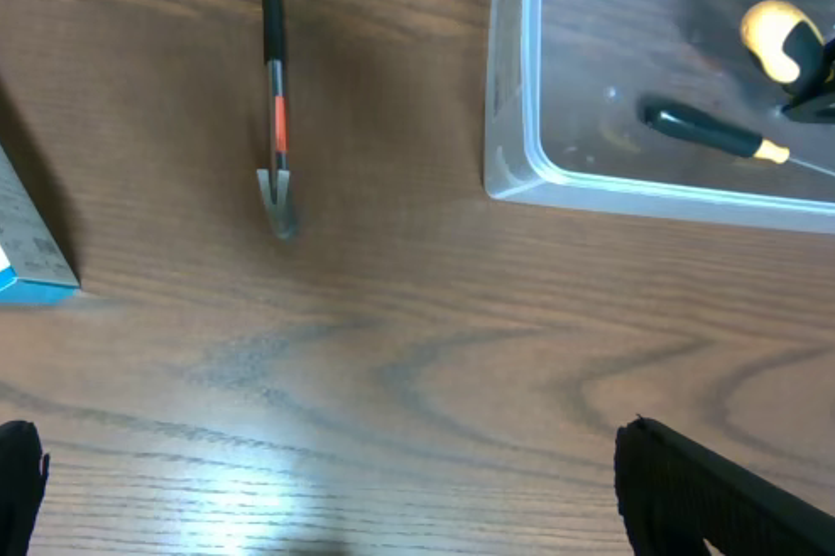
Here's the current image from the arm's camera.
Find the left/right offset of the yellow-and-black screwdriver at (675,119) relative to the tips of the gripper. (in cm) Number only. Count right as positive.
21.4

How far does the hand have to reach forward to get level with the yellow-and-black screwdriver at (675,119) (cm)? Number only.
28.7

If the gripper were to line up with the container at (616,22), would it shift left or right?
right

For the tool to point directly at the container at (616,22), does it move up or down in the camera picture?
up

